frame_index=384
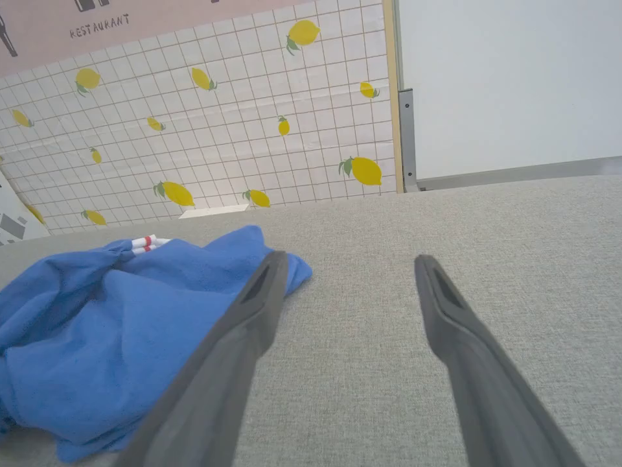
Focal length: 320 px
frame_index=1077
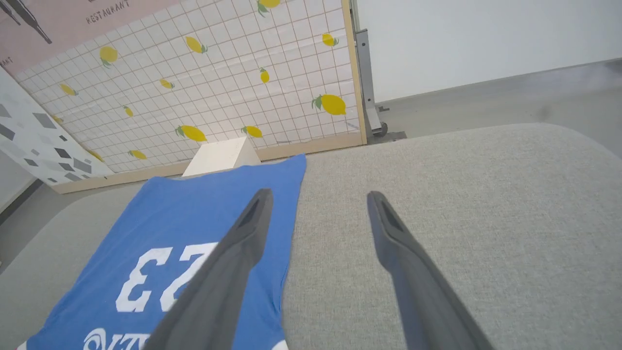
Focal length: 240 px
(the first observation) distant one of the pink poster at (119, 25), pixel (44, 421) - The pink poster at (119, 25).
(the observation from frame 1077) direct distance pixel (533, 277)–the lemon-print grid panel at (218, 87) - 0.916 metres.
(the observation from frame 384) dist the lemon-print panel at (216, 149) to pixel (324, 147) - 0.309 metres.
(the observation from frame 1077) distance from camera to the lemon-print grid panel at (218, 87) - 0.842 metres.
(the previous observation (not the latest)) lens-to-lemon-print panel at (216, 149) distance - 0.931 metres.
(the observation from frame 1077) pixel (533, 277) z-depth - 0.213 metres.
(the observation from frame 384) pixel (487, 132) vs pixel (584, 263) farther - Pixel (487, 132).
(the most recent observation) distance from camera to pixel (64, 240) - 0.426 metres.
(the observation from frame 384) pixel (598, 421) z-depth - 0.144 metres.
